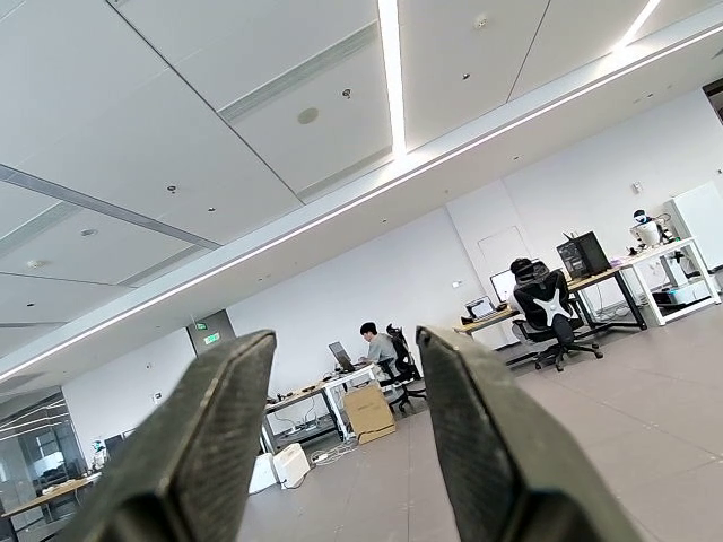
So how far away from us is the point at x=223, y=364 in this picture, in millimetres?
around 73 mm
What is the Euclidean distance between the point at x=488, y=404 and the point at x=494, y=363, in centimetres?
around 1.4 cm
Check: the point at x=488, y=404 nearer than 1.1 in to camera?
no
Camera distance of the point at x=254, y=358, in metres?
around 0.082 m
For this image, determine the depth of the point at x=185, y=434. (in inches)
around 2.3 in
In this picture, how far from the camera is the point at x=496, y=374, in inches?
around 2.8 in
